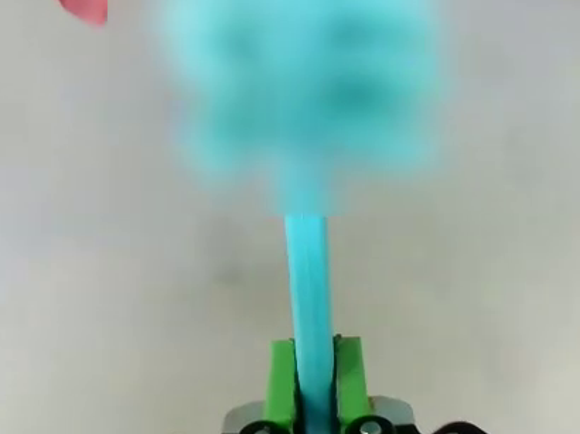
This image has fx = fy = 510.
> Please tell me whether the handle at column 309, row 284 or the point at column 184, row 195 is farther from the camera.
The point at column 184, row 195.
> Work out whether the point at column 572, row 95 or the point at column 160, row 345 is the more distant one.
The point at column 160, row 345.
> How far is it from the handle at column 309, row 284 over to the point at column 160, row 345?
Roughly 17.6 cm.
